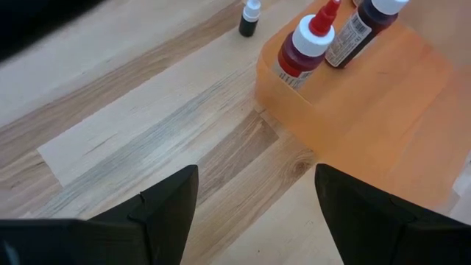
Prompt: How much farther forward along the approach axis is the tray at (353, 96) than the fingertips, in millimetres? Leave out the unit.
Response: 181

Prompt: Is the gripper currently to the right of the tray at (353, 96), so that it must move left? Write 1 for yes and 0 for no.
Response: 0

